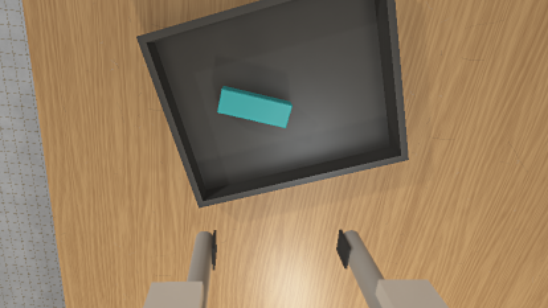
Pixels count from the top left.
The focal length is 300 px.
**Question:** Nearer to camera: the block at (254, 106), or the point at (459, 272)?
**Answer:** block at (254, 106)

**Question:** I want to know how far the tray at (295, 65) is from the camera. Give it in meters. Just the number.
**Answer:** 0.259

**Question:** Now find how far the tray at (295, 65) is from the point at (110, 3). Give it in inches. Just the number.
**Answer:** 6.3

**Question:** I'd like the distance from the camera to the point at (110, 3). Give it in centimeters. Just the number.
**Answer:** 23.0

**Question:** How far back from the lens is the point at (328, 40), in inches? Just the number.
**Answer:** 10.0

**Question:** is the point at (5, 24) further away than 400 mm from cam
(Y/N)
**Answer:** Y

